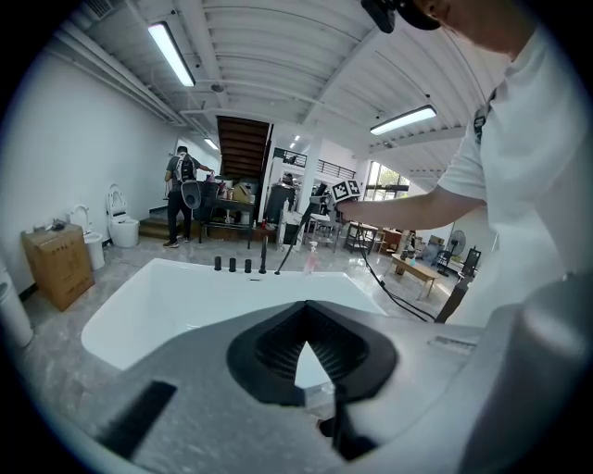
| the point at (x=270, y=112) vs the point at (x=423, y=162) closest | point at (x=270, y=112) |
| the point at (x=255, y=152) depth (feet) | 12 |
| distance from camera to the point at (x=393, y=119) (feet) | 5 |
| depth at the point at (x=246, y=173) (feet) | 14 |
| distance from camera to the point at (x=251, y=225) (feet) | 9 |
